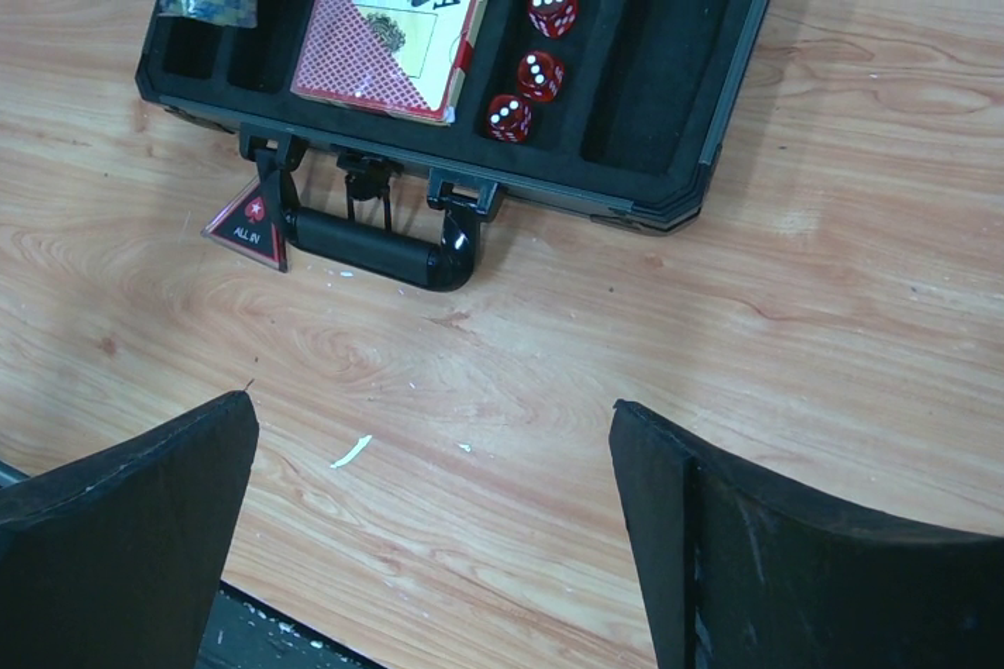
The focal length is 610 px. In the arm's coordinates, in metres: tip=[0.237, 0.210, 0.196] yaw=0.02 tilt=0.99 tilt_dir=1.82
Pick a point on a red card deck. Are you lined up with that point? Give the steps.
Red card deck: at (392, 42)
Spot straight below the gripper: (559, 393)
Error right in the picture ≈ -0.067 m
Error up in the picture ≈ 0.170 m
Picture right, in the arm's axes = (cos(yaw), sin(yaw)) = (cos(0.02), sin(0.02)) = (1.000, 0.020)
Picture up, in the arm's axes = (-sin(yaw), cos(yaw)) = (-0.020, 1.000)
Move = error right · picture right + error up · picture up = -0.067 · (1.000, 0.020) + 0.170 · (-0.020, 1.000) = (-0.070, 0.169) m
New position = tip + move = (0.237, 0.210) + (-0.070, 0.169) = (0.167, 0.379) m
Distance to move = √((-0.070)² + 0.169²) = 0.183 m
Lined up (within 0.02 m)? 0.183 ≥ 0.02, so no
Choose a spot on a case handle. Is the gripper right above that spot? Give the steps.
Case handle: at (378, 247)
Spot straight below the gripper: (559, 393)
Error right in the picture ≈ -0.093 m
Error up in the picture ≈ 0.080 m
Picture right, in the arm's axes = (cos(yaw), sin(yaw)) = (cos(0.02), sin(0.02)) = (1.000, 0.020)
Picture up, in the arm's axes = (-sin(yaw), cos(yaw)) = (-0.020, 1.000)
Move = error right · picture right + error up · picture up = -0.093 · (1.000, 0.020) + 0.080 · (-0.020, 1.000) = (-0.095, 0.078) m
New position = tip + move = (0.237, 0.210) + (-0.095, 0.078) = (0.142, 0.288) m
Distance to move = √((-0.095)² + 0.078²) = 0.123 m
Lined up (within 0.02 m)? 0.123 ≥ 0.02, so no
